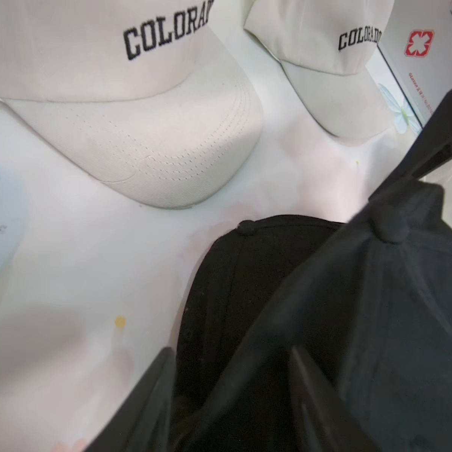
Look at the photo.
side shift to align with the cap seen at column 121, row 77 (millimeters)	left 71
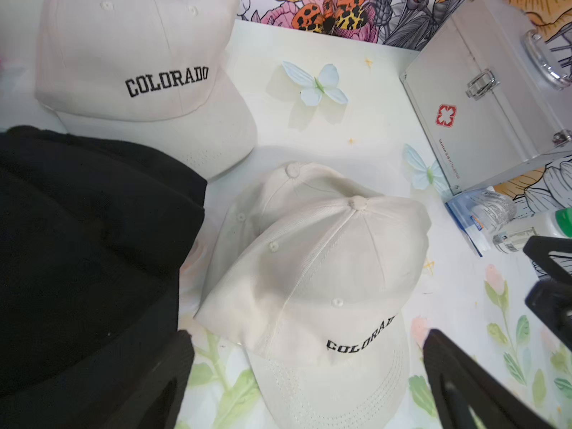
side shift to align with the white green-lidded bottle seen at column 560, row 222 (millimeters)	right 364
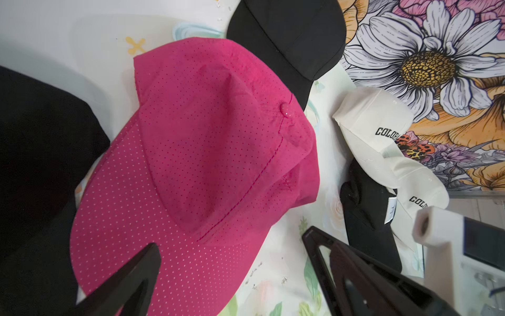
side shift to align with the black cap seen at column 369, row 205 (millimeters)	right 217
